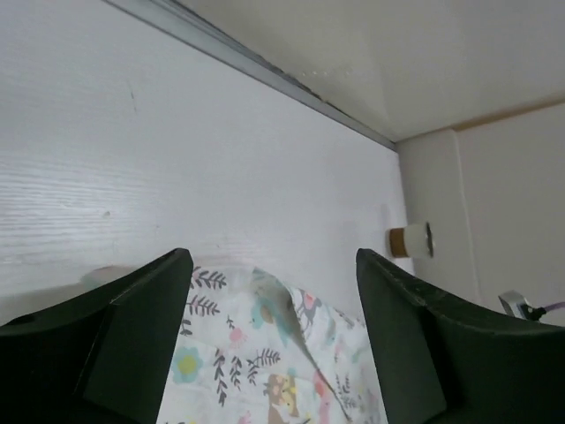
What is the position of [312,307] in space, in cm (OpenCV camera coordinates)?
(3.4, 11.2, 42.4)

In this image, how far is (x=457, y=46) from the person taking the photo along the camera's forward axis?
1.467ft

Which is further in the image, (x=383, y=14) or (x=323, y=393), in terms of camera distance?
(x=323, y=393)

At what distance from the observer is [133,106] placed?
248mm

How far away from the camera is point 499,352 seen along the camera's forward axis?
0.165 feet

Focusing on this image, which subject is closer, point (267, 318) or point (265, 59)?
point (267, 318)

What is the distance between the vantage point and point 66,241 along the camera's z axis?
19.8 centimetres

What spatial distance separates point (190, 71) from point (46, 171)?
158mm

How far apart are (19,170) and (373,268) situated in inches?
7.44

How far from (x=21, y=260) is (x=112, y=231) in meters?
0.053

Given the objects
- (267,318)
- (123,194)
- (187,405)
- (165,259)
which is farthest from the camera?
(267,318)

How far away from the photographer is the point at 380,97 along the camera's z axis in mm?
591

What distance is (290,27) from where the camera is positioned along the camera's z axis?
1.163 ft

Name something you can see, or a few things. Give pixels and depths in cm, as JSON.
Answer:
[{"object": "dinner table", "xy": [177, 132], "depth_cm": 28.0}]

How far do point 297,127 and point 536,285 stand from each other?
0.759m

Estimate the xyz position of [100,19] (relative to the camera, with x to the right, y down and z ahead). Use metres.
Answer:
(-0.127, -0.135, 0.235)

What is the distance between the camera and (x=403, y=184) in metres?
0.912

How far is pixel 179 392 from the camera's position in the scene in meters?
0.249
